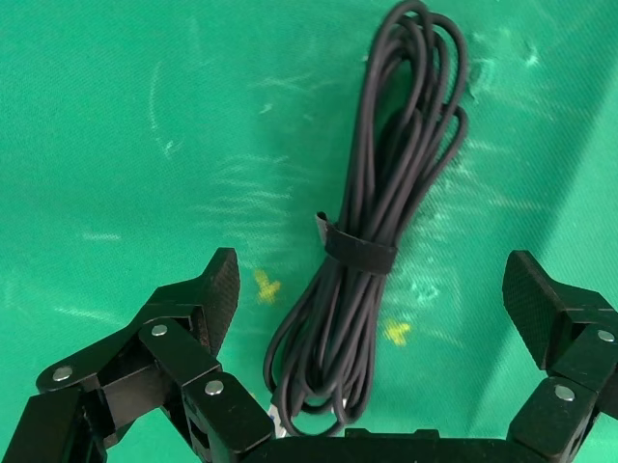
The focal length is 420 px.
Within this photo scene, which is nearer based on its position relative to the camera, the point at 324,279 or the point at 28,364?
the point at 324,279

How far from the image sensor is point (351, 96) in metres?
0.18

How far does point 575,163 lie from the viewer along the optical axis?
0.542 ft

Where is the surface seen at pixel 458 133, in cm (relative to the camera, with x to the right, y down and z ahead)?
(6.1, -4.0, 16.6)

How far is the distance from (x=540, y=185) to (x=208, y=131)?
146 mm

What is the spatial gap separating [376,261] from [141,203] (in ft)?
0.38

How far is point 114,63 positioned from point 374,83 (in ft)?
0.39

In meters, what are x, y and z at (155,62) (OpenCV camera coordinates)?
(-0.067, -0.075, 0.192)

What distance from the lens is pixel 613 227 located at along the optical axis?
16.4 centimetres

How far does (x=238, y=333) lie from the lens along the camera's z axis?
0.673ft

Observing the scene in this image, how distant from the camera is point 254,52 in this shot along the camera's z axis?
7.23 inches

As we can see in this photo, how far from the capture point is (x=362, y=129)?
0.15 metres

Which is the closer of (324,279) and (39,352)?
(324,279)

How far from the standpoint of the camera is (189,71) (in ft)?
0.62

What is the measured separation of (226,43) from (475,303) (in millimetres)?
159

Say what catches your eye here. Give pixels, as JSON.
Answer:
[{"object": "data cable", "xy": [369, 250]}]

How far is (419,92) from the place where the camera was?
153 millimetres
